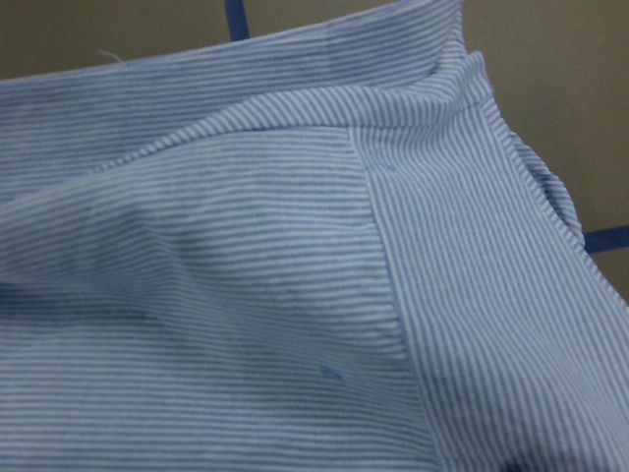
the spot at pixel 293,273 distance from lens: 13.6 centimeters
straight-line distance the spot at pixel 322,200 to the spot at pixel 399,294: 3.8 centimeters
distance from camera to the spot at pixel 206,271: 14.6 centimeters
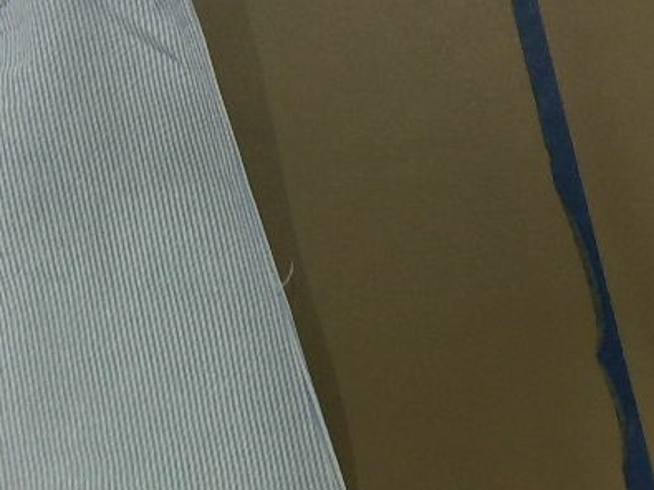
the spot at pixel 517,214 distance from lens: 30.4 centimeters
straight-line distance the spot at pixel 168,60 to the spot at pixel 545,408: 20.8 centimeters
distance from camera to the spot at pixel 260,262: 31.0 centimeters
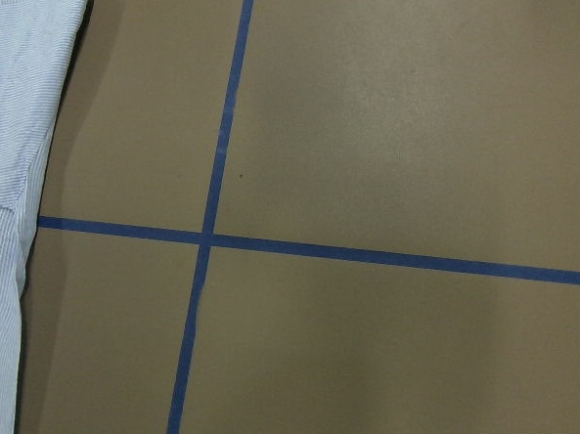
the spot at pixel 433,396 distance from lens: 33.3 centimeters
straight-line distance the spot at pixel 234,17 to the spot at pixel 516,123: 26.8 centimeters
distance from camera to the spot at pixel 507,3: 39.9 centimeters
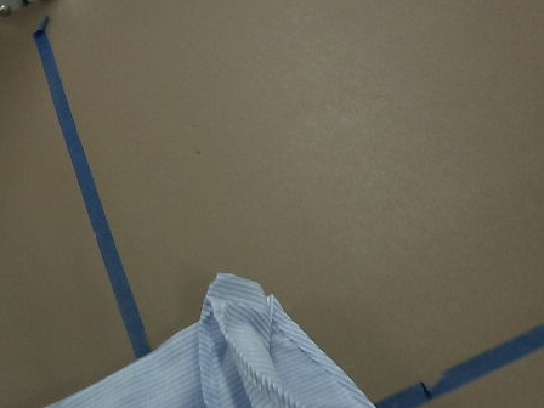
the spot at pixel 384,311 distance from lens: 29.4 centimeters
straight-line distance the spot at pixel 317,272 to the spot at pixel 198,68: 17.1 centimeters
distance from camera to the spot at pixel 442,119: 34.3 centimeters
